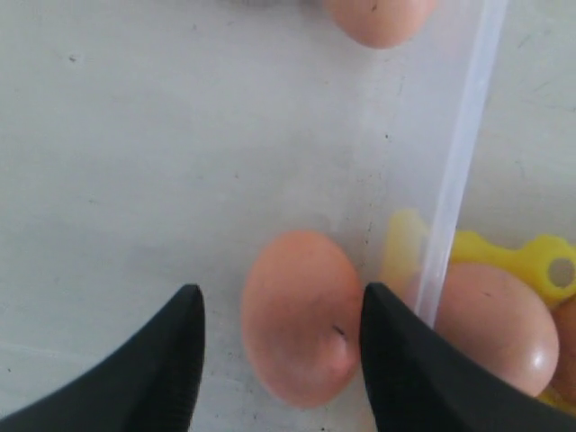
I need the distance between the fingertips and the seated egg at pixel (495, 324). Roughly is fine. Don't use digits.
Six centimetres.
